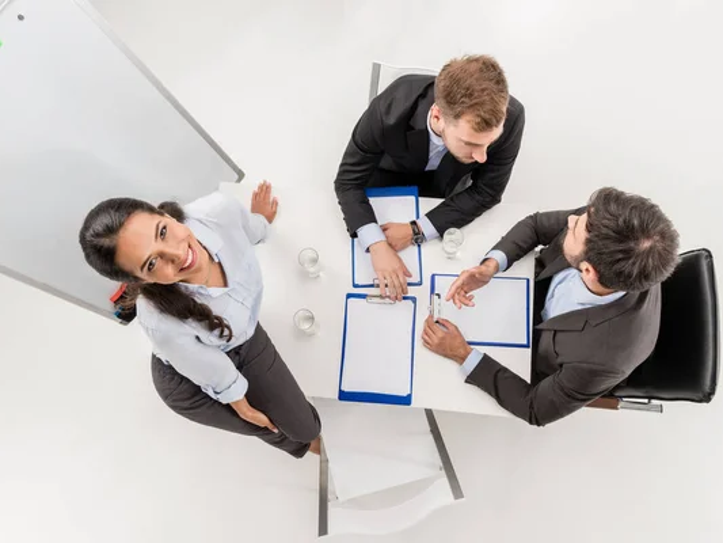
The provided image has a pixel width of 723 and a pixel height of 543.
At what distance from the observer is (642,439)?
2247 millimetres

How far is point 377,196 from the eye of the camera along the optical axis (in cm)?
176

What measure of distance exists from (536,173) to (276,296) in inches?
63.5

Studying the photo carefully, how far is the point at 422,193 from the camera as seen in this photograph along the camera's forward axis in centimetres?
200

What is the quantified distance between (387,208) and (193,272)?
0.69m

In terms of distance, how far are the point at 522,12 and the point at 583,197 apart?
3.72ft

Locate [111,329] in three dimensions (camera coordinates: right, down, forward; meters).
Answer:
(-1.27, 0.29, 2.55)

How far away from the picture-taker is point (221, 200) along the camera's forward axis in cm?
154

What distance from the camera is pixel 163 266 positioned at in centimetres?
128

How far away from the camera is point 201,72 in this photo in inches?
113

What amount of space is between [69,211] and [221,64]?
1.50 meters

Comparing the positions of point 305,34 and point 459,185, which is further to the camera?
point 305,34

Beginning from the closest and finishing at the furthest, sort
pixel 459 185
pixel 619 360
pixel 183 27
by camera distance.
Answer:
pixel 619 360
pixel 459 185
pixel 183 27

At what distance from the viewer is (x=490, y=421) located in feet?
7.65

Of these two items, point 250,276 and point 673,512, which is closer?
point 250,276

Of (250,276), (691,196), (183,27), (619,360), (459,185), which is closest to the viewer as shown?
(619,360)

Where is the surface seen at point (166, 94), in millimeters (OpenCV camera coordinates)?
(-708, -642, 1819)

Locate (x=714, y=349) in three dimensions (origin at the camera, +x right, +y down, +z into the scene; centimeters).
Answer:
(96, 21, 134)

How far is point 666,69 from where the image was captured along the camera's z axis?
2.64m

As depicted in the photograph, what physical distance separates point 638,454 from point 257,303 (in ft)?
6.09

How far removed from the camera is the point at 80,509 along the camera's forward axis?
2321 millimetres

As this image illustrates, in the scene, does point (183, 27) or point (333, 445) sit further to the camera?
point (183, 27)

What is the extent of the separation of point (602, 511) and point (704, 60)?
2.35m
